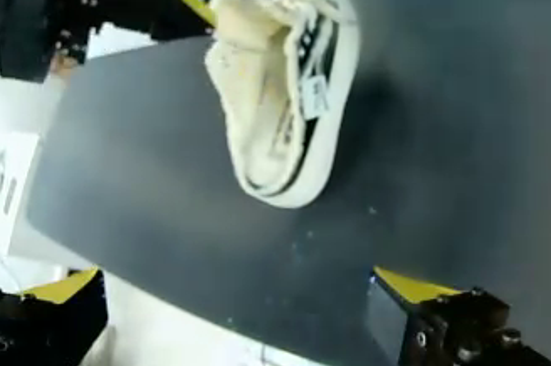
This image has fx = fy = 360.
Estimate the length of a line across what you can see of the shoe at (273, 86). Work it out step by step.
Actual size ≈ 12.8 cm
Edge pixels: (212, 81), (347, 93)
Apparent size = √((347 − 212)² + (93 − 81)²) = 136 px
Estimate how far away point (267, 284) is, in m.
0.32
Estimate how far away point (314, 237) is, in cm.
30.8
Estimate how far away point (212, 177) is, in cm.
40.2
